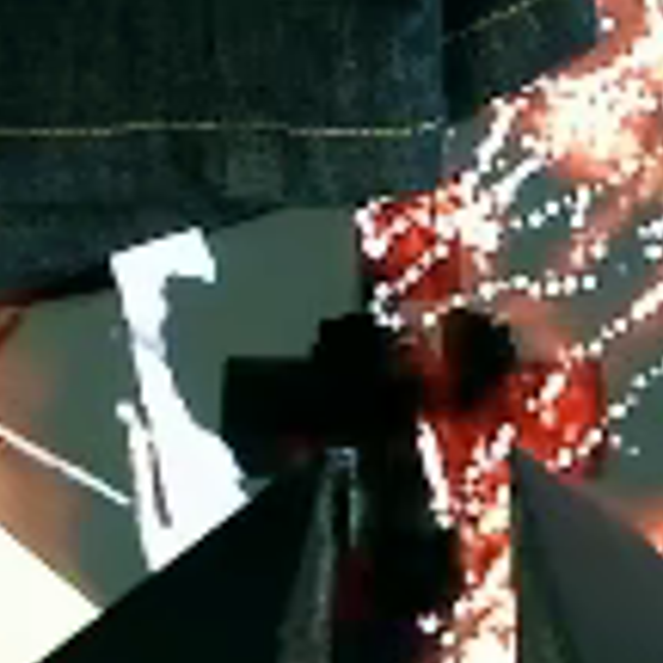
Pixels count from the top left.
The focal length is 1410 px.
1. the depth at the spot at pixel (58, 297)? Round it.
0.33 m.
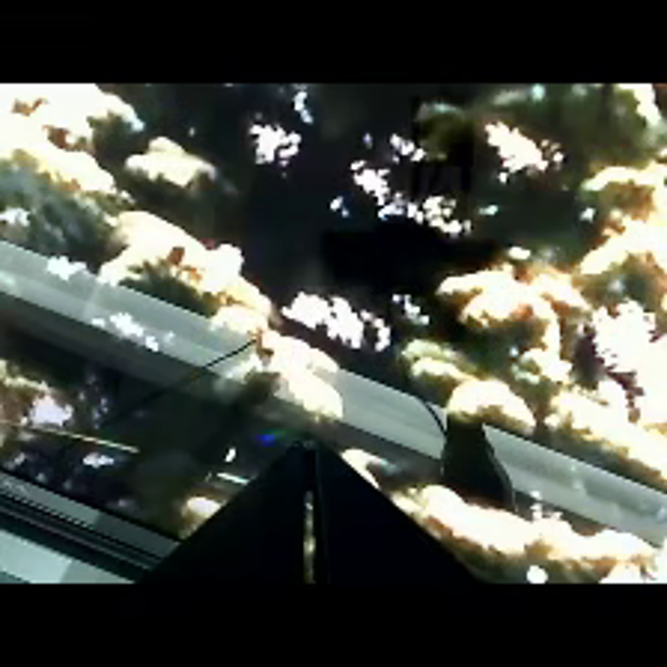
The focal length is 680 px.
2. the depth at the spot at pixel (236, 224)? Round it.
0.30 m.
